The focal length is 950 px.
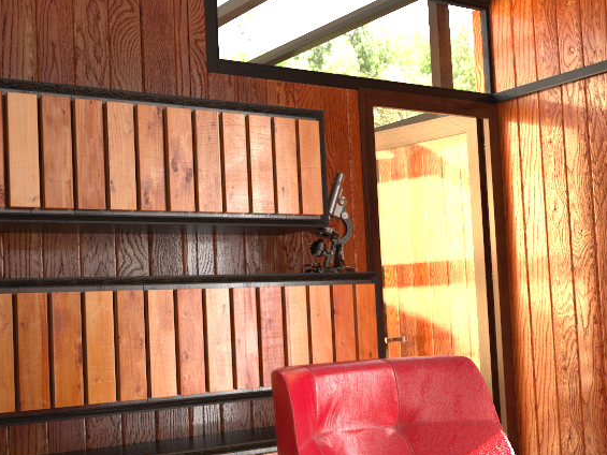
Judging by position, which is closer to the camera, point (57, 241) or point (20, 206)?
point (20, 206)

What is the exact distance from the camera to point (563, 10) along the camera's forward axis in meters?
3.79

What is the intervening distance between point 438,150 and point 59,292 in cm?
215

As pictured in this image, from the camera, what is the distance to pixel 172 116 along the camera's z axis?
112 inches

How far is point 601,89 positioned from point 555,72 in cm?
24

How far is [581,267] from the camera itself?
12.1ft

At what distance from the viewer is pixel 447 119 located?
4.20 meters

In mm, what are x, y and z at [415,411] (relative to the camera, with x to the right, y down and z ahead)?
(265, 437, 2244)

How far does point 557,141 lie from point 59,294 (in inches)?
84.0

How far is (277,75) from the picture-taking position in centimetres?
347

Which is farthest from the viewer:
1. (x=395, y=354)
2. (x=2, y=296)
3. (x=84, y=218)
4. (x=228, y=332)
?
(x=395, y=354)

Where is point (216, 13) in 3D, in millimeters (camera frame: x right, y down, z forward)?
(-304, -747, 3351)

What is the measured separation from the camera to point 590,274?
3657 millimetres

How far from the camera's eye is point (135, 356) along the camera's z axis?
2.69 m

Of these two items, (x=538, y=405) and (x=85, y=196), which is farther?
(x=538, y=405)

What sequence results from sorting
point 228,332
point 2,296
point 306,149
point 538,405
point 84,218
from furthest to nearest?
point 538,405 → point 306,149 → point 228,332 → point 84,218 → point 2,296

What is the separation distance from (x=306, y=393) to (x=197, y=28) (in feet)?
5.40

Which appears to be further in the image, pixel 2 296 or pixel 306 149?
pixel 306 149

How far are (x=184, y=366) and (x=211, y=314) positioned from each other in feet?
0.58

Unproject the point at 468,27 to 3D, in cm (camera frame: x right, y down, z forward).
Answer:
(70, -85, 407)

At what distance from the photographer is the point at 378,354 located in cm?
322

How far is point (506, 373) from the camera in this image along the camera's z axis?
3946 mm

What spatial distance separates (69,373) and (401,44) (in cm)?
198
